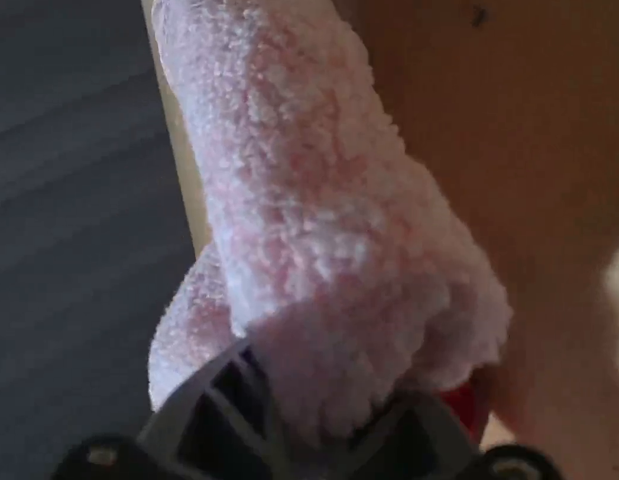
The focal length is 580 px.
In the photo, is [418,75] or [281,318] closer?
[281,318]

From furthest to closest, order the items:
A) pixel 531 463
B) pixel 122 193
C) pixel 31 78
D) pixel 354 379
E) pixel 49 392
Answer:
1. pixel 49 392
2. pixel 122 193
3. pixel 31 78
4. pixel 354 379
5. pixel 531 463

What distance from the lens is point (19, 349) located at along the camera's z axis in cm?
144.7

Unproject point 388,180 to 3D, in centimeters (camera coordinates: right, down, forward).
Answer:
(1.7, -1.2, 12.0)

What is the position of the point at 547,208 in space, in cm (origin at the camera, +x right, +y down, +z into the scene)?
(8.2, -1.0, 19.5)

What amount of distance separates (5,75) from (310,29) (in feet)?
3.25

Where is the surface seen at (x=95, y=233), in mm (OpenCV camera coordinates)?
(-504, -9, 1340)

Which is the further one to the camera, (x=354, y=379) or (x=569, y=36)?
(x=569, y=36)

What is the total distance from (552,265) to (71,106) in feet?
3.45

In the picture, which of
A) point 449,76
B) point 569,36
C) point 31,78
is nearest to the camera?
point 569,36

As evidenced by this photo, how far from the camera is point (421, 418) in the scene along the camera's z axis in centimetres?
9.5

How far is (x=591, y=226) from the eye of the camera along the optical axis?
18.3 cm

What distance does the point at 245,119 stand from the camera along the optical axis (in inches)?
5.02

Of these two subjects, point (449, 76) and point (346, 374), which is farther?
point (449, 76)

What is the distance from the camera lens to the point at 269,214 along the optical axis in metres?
0.12

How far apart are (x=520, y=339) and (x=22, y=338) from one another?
1.45 metres

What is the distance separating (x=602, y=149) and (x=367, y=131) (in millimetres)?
82

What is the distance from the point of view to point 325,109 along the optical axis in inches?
5.02

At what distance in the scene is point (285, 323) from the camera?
0.11 m

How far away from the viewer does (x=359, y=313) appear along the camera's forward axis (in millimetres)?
107

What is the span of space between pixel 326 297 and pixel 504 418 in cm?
22.3

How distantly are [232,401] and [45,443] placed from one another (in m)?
2.02

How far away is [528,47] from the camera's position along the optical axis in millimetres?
166
